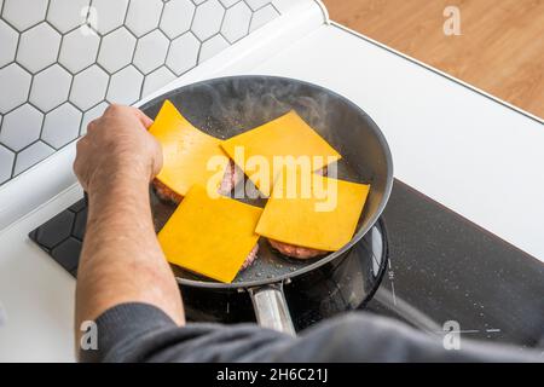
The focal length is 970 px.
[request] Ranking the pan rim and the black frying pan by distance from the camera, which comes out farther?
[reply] the black frying pan
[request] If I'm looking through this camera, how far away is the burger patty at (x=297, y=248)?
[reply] 40.5 inches
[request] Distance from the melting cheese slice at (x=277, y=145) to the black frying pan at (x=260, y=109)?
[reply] 2.7 inches
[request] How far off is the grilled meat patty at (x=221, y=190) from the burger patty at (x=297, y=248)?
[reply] 4.9 inches
